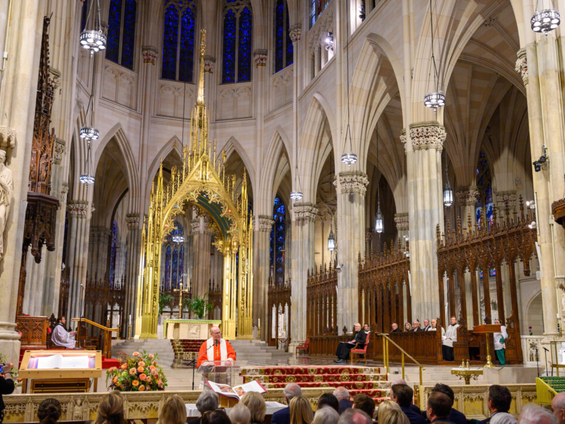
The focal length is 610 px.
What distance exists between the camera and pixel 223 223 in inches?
921

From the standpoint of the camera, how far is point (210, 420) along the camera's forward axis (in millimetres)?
3445

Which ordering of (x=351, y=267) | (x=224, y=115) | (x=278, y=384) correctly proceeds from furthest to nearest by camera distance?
(x=224, y=115) > (x=351, y=267) > (x=278, y=384)

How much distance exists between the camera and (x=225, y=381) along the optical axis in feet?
26.9

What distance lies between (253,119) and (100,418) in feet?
84.3

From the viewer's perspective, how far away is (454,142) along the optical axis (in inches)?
933

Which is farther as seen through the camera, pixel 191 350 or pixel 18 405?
pixel 191 350

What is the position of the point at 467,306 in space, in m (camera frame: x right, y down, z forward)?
(6.84, 3.49, 22.33)

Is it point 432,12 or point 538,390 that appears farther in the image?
point 432,12

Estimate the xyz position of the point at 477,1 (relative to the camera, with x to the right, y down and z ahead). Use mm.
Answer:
(5315, -5748, 16515)

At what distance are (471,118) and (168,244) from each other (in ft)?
72.8

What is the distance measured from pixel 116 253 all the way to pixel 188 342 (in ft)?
60.4

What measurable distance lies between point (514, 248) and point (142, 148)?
1874cm

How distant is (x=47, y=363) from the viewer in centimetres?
797

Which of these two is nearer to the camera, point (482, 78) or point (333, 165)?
point (482, 78)

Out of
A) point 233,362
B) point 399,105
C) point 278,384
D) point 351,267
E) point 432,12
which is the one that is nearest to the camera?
point 233,362

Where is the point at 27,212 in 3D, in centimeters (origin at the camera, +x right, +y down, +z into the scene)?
(-414, 1, 997)

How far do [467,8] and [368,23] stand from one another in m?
4.00

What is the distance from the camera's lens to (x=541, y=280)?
11320 mm

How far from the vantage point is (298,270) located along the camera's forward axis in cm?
2407

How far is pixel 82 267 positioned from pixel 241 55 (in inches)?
519

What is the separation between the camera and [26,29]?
881 centimetres

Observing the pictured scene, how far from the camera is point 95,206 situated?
3220cm
